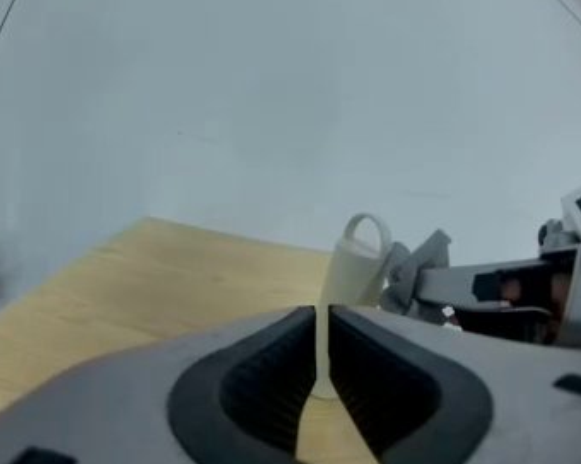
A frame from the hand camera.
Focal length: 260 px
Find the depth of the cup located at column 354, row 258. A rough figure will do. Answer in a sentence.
Looking through the camera, the cup located at column 354, row 258 is about 9 in away.
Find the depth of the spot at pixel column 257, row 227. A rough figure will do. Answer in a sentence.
Looking through the camera, the spot at pixel column 257, row 227 is about 29 in away.
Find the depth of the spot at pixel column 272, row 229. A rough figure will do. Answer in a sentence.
Looking through the camera, the spot at pixel column 272, row 229 is about 29 in away.
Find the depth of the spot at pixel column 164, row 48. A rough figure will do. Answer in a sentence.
Looking through the camera, the spot at pixel column 164, row 48 is about 22 in away.
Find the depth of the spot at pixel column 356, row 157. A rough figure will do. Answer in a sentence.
Looking through the camera, the spot at pixel column 356, row 157 is about 27 in away.
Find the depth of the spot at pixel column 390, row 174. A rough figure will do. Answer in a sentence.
Looking through the camera, the spot at pixel column 390, row 174 is about 28 in away.
